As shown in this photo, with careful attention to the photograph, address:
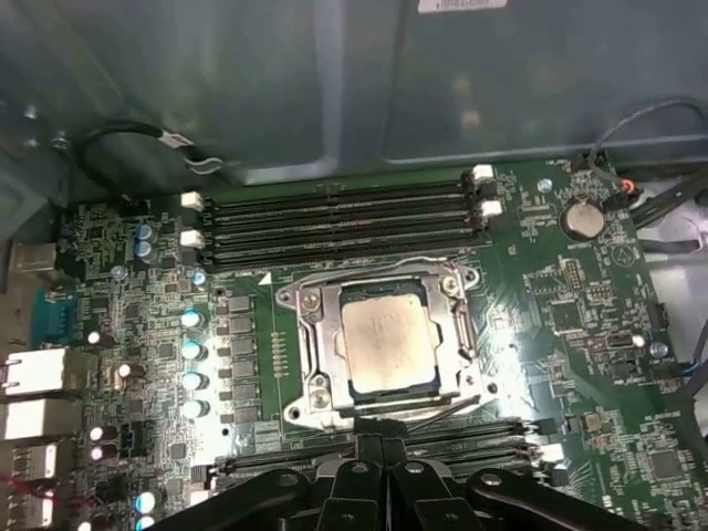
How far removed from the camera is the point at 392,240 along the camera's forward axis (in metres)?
0.229

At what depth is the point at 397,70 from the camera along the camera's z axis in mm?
171

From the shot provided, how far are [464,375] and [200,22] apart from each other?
0.586ft

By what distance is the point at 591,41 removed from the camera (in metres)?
0.167

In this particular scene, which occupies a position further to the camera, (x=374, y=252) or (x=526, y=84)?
(x=374, y=252)

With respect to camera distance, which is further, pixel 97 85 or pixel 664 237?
pixel 664 237

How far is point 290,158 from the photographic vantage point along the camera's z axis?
226 mm

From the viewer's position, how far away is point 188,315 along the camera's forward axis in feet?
0.685

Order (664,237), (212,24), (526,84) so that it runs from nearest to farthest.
(212,24) → (526,84) → (664,237)

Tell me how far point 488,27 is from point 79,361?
215mm

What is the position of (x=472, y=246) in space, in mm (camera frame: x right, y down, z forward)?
(64, -14, 232)

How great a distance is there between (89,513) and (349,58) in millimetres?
215

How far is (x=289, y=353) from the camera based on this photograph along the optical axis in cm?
21.3

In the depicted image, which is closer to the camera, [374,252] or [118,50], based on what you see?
[118,50]

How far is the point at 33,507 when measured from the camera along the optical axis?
0.581 feet

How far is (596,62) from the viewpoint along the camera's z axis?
178 millimetres

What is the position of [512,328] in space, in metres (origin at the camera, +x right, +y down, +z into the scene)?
(0.081, 0.028, 0.220)

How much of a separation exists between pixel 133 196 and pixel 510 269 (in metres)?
0.201

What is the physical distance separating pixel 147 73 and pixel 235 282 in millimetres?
102

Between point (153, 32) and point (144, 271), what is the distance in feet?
0.391

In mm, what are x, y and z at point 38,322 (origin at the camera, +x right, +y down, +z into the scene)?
(-147, 24, 203)

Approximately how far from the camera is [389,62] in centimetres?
16.7

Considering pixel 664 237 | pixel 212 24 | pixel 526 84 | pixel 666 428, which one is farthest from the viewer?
pixel 664 237
